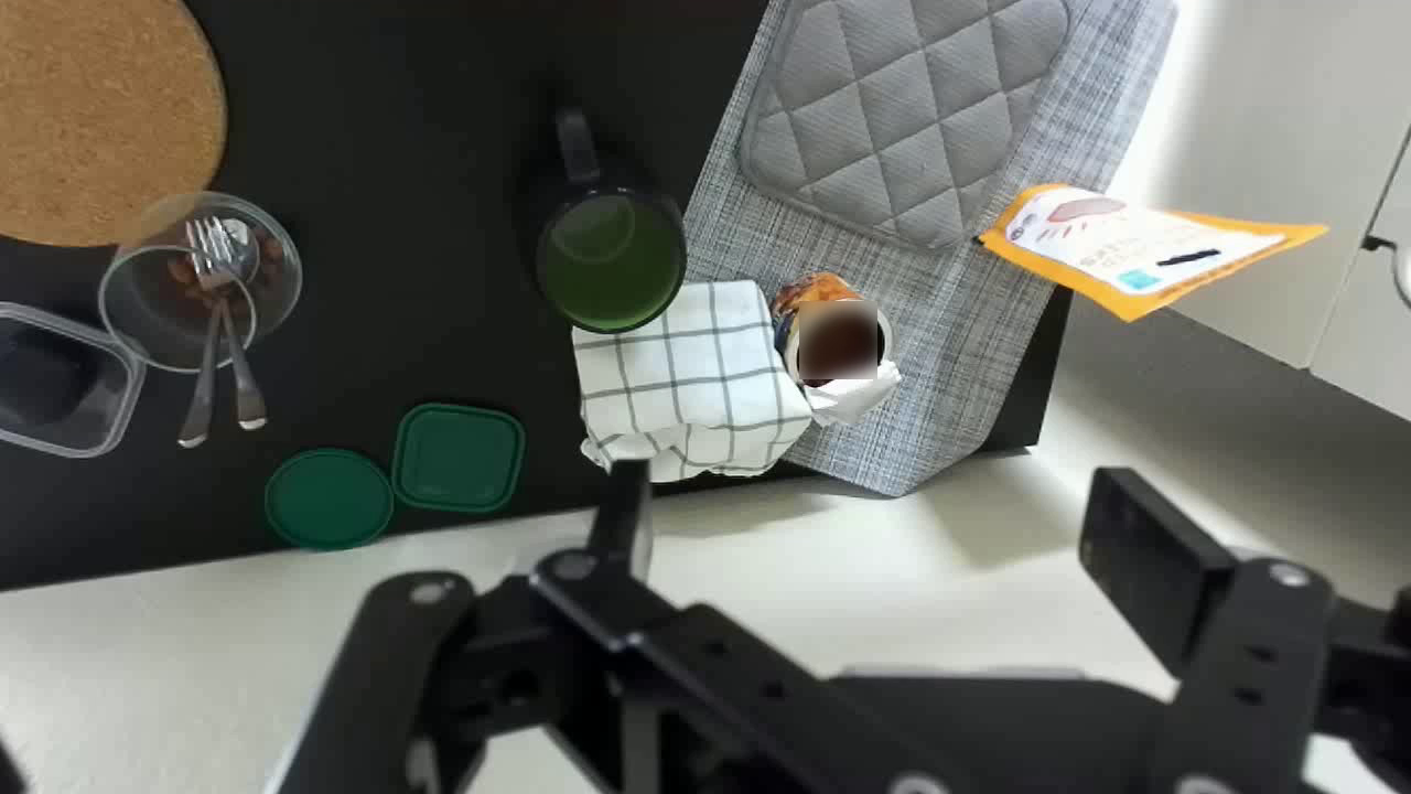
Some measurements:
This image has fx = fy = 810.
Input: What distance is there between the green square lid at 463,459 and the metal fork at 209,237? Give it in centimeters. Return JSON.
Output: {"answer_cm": 22.5}
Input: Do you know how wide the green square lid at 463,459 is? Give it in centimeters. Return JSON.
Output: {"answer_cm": 9.1}
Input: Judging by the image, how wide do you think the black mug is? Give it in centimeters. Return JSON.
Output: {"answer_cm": 10.5}
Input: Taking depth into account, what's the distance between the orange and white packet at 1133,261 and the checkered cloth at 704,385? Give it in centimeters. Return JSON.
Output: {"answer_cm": 29.0}
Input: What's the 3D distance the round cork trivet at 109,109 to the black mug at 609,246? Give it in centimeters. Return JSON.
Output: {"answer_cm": 28.9}
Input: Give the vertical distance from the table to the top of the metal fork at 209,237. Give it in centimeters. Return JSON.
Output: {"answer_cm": 3.0}
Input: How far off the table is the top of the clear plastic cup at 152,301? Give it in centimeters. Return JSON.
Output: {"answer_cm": 2.4}
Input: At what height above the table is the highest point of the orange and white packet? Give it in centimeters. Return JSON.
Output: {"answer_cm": 20.2}
